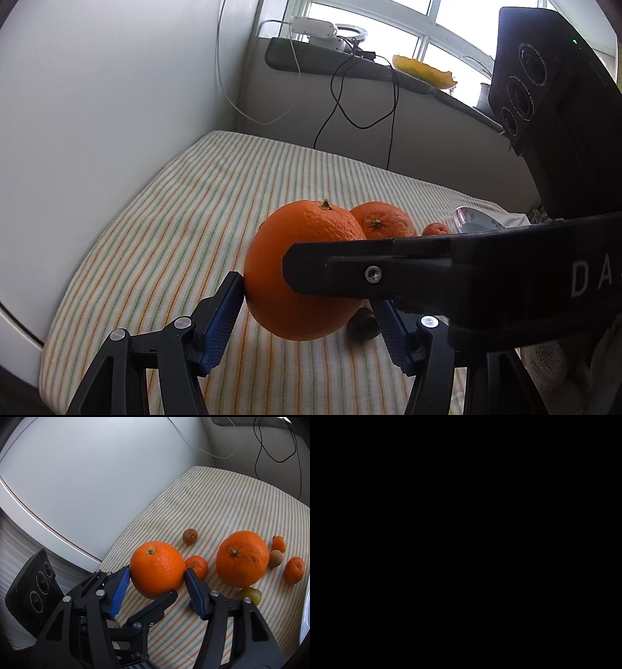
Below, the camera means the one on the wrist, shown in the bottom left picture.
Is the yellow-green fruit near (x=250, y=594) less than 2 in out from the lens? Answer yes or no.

no

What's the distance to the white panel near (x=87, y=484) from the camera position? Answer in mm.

about 188 mm

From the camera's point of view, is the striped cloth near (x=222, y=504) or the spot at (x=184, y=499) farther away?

the spot at (x=184, y=499)

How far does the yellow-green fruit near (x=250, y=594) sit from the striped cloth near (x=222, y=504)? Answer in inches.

about 6.4 in

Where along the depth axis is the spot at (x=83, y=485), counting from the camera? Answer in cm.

about 18.3 cm

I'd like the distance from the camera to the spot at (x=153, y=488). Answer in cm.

about 28.9 cm

